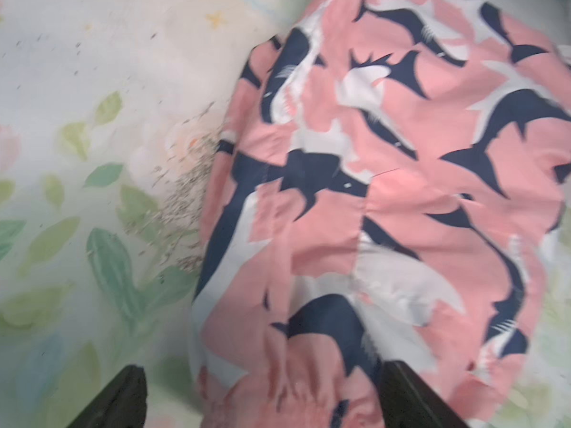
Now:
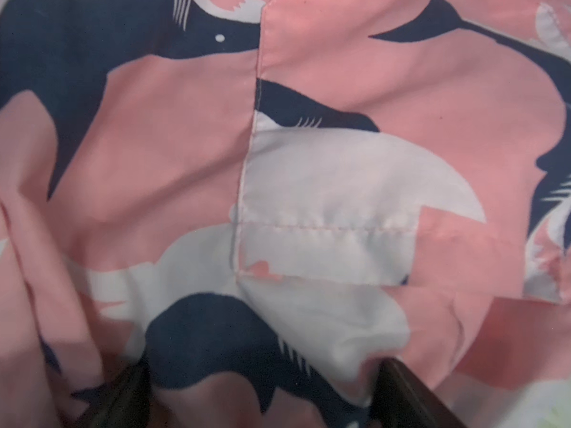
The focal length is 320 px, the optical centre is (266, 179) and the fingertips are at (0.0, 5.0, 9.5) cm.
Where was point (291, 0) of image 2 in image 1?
[386, 178]
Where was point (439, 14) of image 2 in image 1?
[461, 216]
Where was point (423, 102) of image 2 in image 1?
[445, 257]
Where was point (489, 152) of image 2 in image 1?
[472, 289]
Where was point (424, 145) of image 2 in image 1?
[442, 275]
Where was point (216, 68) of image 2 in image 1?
[344, 201]
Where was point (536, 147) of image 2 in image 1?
[494, 297]
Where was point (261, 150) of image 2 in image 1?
[365, 251]
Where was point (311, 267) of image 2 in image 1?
[384, 306]
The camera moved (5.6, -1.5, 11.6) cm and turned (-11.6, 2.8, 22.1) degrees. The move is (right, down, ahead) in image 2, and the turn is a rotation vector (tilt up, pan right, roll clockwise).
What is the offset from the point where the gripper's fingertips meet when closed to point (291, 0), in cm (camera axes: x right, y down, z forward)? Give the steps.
In image 1: (386, 178)
Lens distortion: small, but non-square pixels can throw off triangulation
Estimated depth: about 12.3 cm
Right of the camera: about 1.0 cm
Down from the camera: about -6.5 cm
Offset = (right, down, depth) - fingertips = (1.0, -6.5, 12.3) - (0.0, 5.0, 9.5) = (1.0, -11.5, 2.8) cm
If I closed now, would that point be between the fingertips? no
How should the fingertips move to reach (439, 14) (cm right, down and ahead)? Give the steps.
In image 1: (461, 216)
Lens distortion: small, but non-square pixels can throw off triangulation
Estimated depth: about 12.1 cm
Right of the camera: about 6.6 cm
Down from the camera: about -5.9 cm
Offset = (right, down, depth) - fingertips = (6.6, -5.9, 12.1) - (0.0, 5.0, 9.5) = (6.6, -10.9, 2.6) cm
If I closed now, would that point be between the fingertips? no
